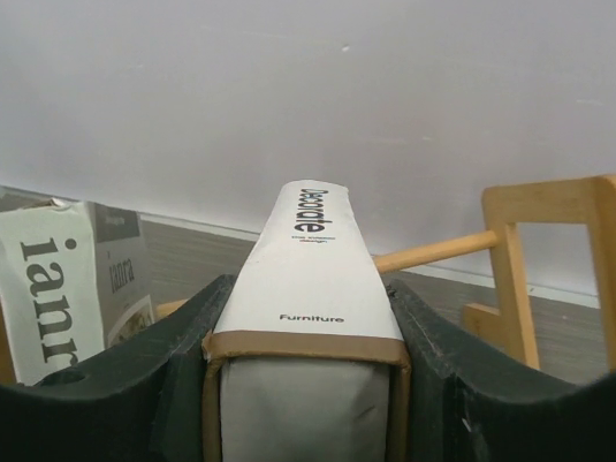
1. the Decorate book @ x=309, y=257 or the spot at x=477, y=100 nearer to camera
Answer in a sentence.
Between the Decorate book @ x=309, y=257 and the spot at x=477, y=100, the one more in the foreground is the Decorate book @ x=309, y=257.
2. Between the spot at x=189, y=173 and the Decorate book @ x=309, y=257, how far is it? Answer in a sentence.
Going straight from the Decorate book @ x=309, y=257 to the spot at x=189, y=173 covers 43.6 cm.
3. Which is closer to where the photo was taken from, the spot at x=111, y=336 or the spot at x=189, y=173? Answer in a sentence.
Of the two, the spot at x=111, y=336 and the spot at x=189, y=173, the one nearest the camera is the spot at x=111, y=336.
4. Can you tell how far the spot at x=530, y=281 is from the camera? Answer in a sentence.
Measured from the camera, the spot at x=530, y=281 is 53.5 cm away.
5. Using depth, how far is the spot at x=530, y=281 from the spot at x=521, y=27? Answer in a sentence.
The Euclidean distance from the spot at x=530, y=281 to the spot at x=521, y=27 measures 28.2 cm.
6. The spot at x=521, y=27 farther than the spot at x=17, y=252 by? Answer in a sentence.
The depth of the spot at x=521, y=27 exceeds that of the spot at x=17, y=252 by 16.1 cm.
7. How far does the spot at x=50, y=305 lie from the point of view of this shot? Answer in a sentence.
The camera is separated from the spot at x=50, y=305 by 20.5 cm.
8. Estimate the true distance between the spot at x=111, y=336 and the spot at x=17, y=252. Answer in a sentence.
The distance of the spot at x=111, y=336 from the spot at x=17, y=252 is about 5.6 cm.
